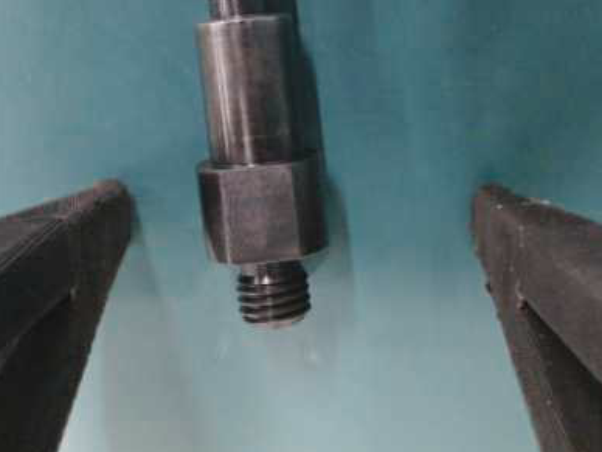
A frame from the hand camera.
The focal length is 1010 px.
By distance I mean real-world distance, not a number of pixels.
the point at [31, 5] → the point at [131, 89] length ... 0.8 inches
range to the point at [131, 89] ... 6.3 inches
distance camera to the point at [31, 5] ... 6.1 inches
